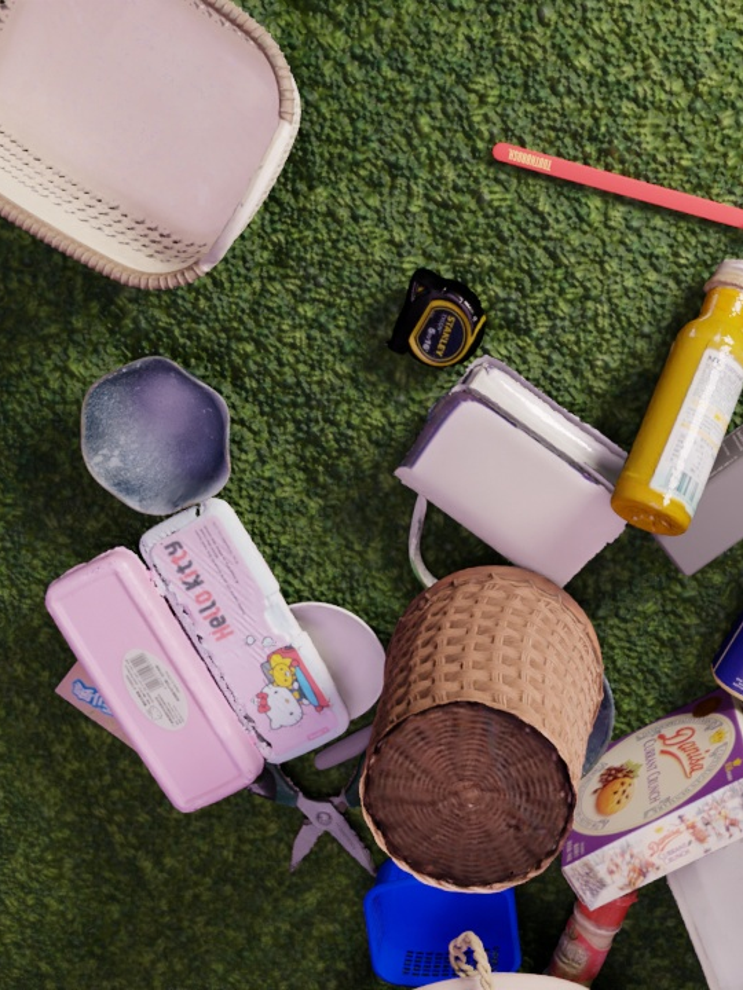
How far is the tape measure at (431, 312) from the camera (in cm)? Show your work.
Opposite edges: (456, 280), (424, 364)
Physical size ≈ 6.2 cm
Size in the image = √((456 - 424)² + (364 - 280)²) = 90 px
Focal length ≈ 1260 px
Distance from the camera = focal length · physical size / size in the image = 1260 · 6.2 / 90 = 86.8 cm
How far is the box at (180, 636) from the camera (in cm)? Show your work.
Opposite edges: (116, 547), (249, 785)
Physical size ≈ 19.6 cm
Size in the image = √((249 - 116)² + (785 - 547)²) = 273 px
Distance from the camera = focal length · physical size / size in the image = 1260 · 19.6 / 273 = 90.5 cm
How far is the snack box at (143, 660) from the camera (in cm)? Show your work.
Opposite edges: (97, 556), (226, 773)
Physical size ≈ 19.0 cm
Size in the image = √((226 - 97)² + (773 - 556)²) = 252 px
Distance from the camera = focal length · physical size / size in the image = 1260 · 19.0 / 252 = 95.0 cm
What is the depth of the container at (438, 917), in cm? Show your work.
Opposite edges: (365, 923), (517, 923)
Physical size ≈ 11.8 cm
Size in the image = 517 - 365 = 152 px
Distance from the camera = focal length · physical size / size in the image = 1260 · 11.8 / 152 = 97.8 cm
